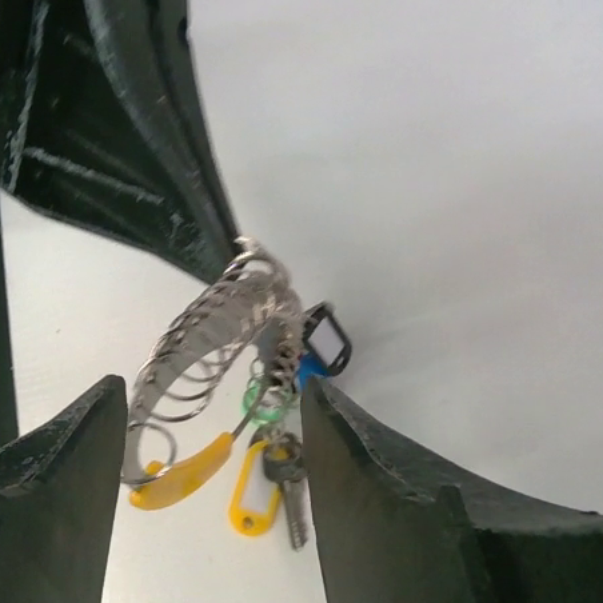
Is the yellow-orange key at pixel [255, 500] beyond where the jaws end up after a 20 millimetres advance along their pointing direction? Yes
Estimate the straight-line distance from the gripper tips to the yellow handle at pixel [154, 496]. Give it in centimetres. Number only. 6.5
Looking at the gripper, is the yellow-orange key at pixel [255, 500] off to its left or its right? right
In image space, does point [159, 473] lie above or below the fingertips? Below
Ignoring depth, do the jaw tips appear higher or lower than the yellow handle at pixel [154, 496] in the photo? Higher
